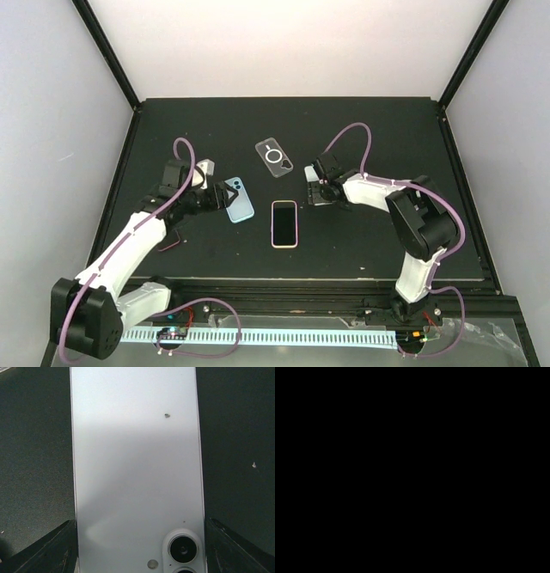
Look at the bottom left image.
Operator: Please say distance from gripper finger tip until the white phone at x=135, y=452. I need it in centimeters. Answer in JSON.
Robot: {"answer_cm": 4.3}
